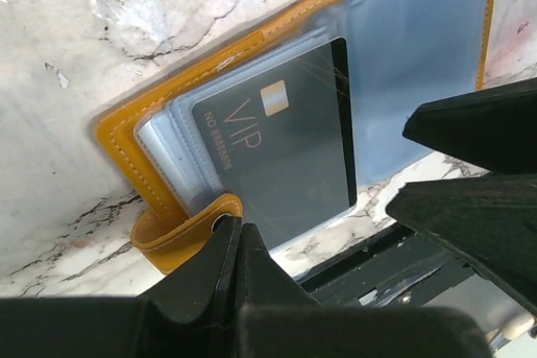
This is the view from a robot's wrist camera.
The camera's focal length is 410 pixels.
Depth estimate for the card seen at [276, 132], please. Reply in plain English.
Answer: It's about 14.0 cm away.
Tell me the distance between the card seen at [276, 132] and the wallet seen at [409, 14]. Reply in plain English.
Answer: Roughly 6.3 cm.
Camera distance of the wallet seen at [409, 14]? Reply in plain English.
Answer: Approximately 14.4 cm.
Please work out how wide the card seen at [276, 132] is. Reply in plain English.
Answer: My estimate is 5.4 cm.
